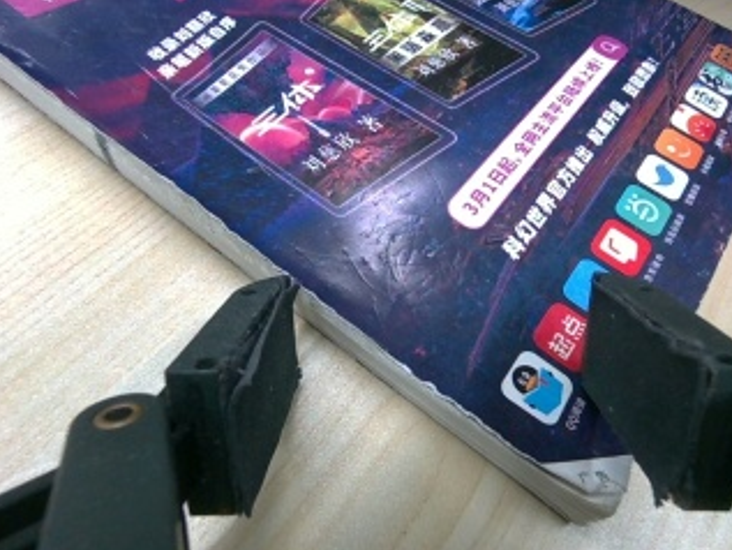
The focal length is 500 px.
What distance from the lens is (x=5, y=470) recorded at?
3.80 inches

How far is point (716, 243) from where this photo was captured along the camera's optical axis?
0.125 metres

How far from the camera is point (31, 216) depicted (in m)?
0.123

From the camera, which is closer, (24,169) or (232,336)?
(232,336)

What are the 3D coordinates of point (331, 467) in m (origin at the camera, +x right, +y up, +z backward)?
(-0.007, -0.038, -0.100)

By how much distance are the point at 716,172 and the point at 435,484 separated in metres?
0.118

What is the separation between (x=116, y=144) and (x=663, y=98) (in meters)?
0.153

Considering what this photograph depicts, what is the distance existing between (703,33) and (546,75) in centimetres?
7.5

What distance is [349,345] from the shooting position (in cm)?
10.7

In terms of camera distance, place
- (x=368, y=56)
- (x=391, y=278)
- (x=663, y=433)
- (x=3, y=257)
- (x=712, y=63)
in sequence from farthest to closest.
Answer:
(x=712, y=63) → (x=368, y=56) → (x=3, y=257) → (x=391, y=278) → (x=663, y=433)

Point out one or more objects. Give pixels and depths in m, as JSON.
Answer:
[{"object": "cover", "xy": [398, 172], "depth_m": 0.112}]

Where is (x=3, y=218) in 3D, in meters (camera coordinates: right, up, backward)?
(-0.084, 0.013, -0.122)

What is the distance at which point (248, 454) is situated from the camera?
0.225ft

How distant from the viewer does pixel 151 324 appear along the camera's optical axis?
11.2cm

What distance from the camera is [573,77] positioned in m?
0.143

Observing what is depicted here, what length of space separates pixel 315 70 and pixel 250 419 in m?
0.102

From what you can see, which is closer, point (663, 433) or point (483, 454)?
point (663, 433)

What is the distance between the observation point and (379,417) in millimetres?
105
